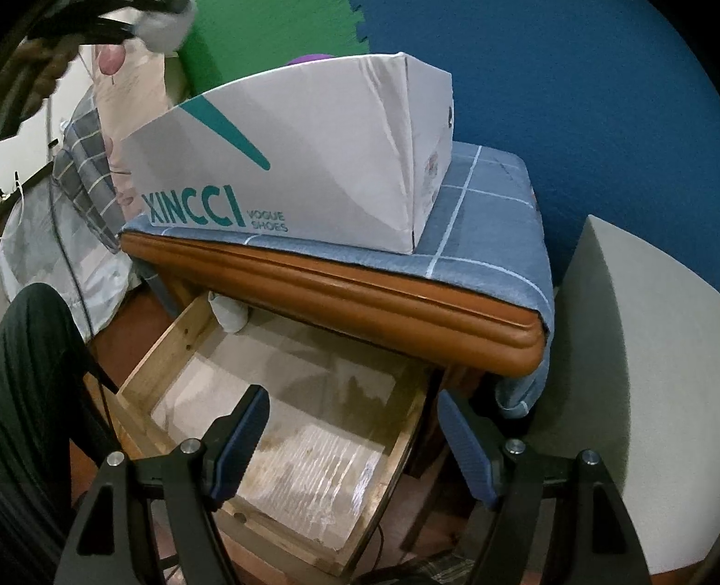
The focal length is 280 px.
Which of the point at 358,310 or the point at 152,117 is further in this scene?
the point at 152,117

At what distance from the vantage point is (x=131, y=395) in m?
0.284

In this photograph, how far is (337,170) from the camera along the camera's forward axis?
5.56 inches

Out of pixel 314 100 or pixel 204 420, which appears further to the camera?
pixel 204 420

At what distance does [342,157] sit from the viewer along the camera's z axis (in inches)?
5.32

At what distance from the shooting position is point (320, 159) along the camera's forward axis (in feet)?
0.457

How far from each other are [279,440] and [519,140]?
578 mm

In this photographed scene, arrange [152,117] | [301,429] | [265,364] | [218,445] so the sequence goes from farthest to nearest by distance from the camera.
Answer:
[152,117] → [265,364] → [301,429] → [218,445]

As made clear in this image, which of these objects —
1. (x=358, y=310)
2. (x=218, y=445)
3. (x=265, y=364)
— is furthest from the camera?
(x=265, y=364)

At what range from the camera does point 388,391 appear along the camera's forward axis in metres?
0.336

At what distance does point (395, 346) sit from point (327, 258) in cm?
6.3

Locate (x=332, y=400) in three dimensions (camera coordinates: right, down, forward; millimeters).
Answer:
(-34, 133, 333)

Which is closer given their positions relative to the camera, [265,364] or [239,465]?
[239,465]

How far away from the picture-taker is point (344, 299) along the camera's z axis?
0.158 meters

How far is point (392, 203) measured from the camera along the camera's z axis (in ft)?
0.475

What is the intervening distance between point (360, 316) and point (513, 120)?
0.447 metres

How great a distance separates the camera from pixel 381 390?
338mm

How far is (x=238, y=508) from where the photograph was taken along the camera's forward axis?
0.192 meters

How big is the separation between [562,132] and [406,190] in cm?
41.5

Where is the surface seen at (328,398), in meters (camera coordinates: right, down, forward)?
(-0.039, 0.132, 0.335)

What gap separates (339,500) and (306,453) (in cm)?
6.9

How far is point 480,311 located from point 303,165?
0.122m

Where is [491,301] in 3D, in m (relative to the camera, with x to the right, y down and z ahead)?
(0.067, 0.004, 0.134)
